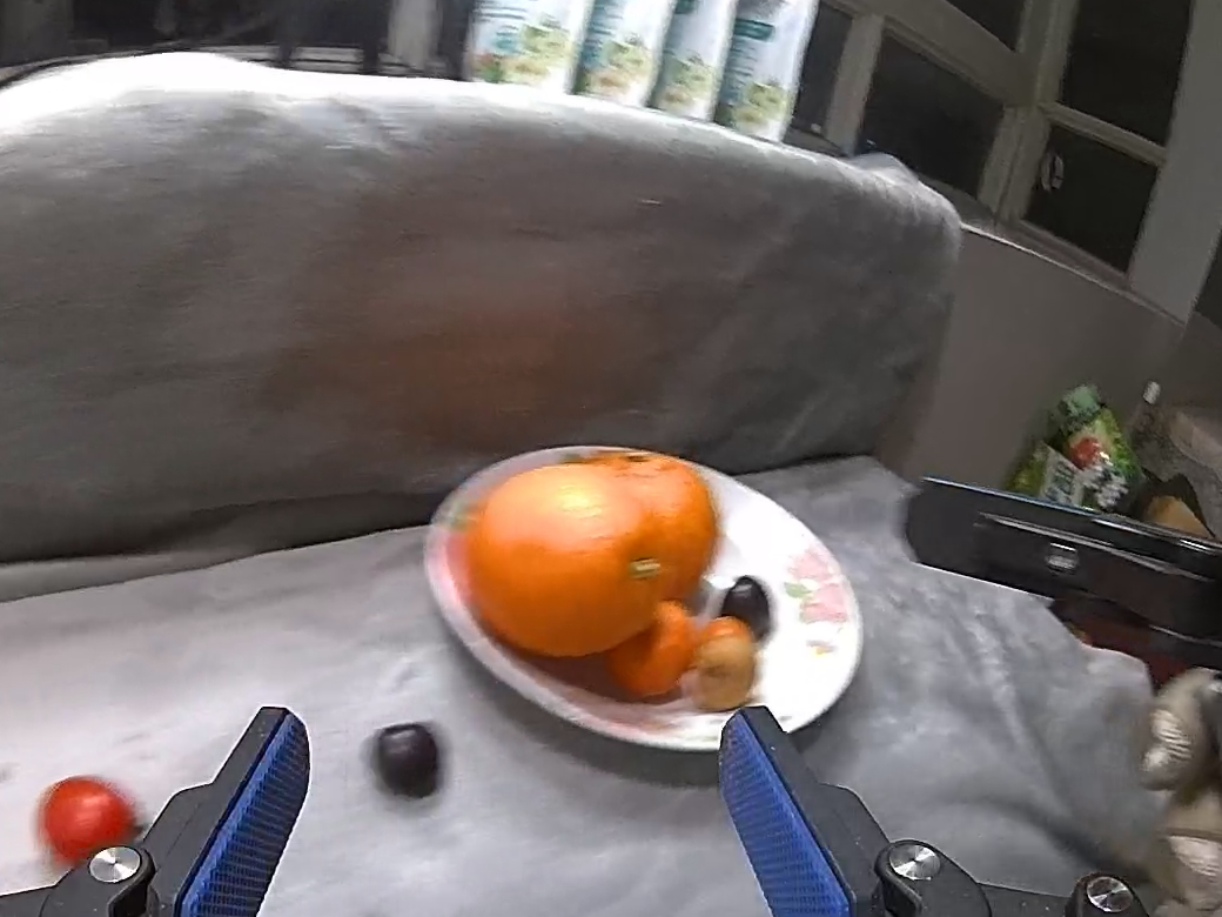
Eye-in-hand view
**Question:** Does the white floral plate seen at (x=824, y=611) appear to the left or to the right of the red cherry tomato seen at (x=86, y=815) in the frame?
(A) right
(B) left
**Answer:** A

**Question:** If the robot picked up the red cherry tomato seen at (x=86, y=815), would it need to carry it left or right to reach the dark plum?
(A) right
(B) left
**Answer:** A

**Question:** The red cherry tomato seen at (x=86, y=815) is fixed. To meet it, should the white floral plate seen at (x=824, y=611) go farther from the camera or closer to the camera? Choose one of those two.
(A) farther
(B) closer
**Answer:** B

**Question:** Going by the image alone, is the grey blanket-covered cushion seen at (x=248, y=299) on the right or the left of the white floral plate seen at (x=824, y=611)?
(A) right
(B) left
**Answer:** B

